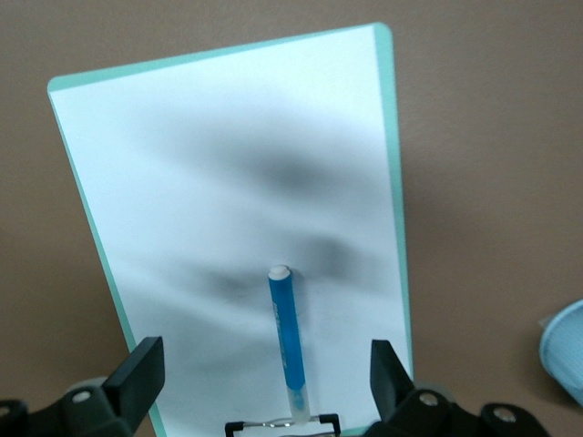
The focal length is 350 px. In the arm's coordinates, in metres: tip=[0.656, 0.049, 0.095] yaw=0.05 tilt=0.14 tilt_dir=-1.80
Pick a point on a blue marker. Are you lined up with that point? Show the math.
Blue marker: at (280, 275)
Going straight down, the gripper lands at: (281, 275)
Error right in the picture ≈ -0.001 m
Error up in the picture ≈ -0.001 m
Picture right, in the arm's axes = (cos(yaw), sin(yaw)) = (cos(0.05), sin(0.05)) = (0.999, 0.050)
Picture up, in the arm's axes = (-sin(yaw), cos(yaw)) = (-0.050, 0.999)
Move = error right * picture right + error up * picture up = -0.001 * (0.999, 0.050) + (-0.001) * (-0.050, 0.999) = (-0.001, -0.001) m
New position = tip + move = (0.656, 0.049) + (-0.001, -0.001) = (0.655, 0.048) m
Distance to move = sqrt((-0.001)^2 + (-0.001)^2) = 0.001 m
Lined up (within 0.02 m)? 0.001 < 0.02, so yes
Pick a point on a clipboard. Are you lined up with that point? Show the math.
Clipboard: at (225, 164)
Going straight down, the gripper lands at: (281, 275)
Error right in the picture ≈ -0.037 m
Error up in the picture ≈ 0.076 m
Picture right, in the arm's axes = (cos(yaw), sin(yaw)) = (cos(0.05), sin(0.05)) = (0.999, 0.050)
Picture up, in the arm's axes = (-sin(yaw), cos(yaw)) = (-0.050, 0.999)
Move = error right * picture right + error up * picture up = -0.037 * (0.999, 0.050) + 0.076 * (-0.050, 0.999) = (-0.041, 0.074) m
New position = tip + move = (0.656, 0.049) + (-0.041, 0.074) = (0.615, 0.123) m
Distance to move = sqrt((-0.041)^2 + 0.074^2) = 0.085 m
Lined up (within 0.02 m)? 0.085 >= 0.02, so no
